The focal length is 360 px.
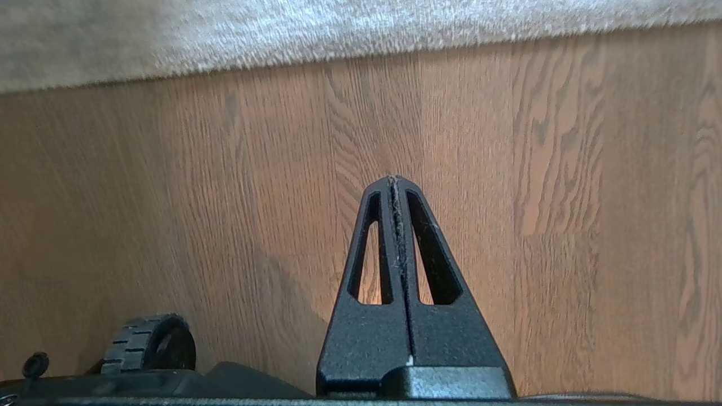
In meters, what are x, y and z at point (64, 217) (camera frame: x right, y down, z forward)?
(-0.447, 0.022, 0.544)

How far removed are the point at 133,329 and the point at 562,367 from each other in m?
0.630

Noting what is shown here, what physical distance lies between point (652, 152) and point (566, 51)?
0.190 meters

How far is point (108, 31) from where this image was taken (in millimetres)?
477

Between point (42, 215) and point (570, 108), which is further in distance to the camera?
point (42, 215)

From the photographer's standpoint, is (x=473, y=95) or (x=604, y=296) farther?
(x=604, y=296)

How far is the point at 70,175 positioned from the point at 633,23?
0.802m

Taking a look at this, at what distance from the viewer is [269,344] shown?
57.3 cm

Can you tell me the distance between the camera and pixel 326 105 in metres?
0.500

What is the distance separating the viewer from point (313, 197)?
20.68 inches

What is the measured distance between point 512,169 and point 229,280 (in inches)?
17.66

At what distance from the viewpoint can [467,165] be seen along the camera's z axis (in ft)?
1.663

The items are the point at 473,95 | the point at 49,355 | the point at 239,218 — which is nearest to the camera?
the point at 473,95

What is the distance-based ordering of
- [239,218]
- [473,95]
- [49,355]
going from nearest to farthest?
1. [473,95]
2. [239,218]
3. [49,355]

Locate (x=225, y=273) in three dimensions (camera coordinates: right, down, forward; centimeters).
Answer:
(-20.7, 10.8, 55.3)

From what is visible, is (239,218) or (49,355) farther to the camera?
(49,355)

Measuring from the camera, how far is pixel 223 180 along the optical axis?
0.525 metres

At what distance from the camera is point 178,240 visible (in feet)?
1.789

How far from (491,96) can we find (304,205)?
0.300 m

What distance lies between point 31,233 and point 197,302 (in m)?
0.269

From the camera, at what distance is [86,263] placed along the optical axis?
55.7 cm

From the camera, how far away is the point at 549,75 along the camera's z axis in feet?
1.583

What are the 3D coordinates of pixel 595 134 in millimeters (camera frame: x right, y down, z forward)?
(323, -95, 497)
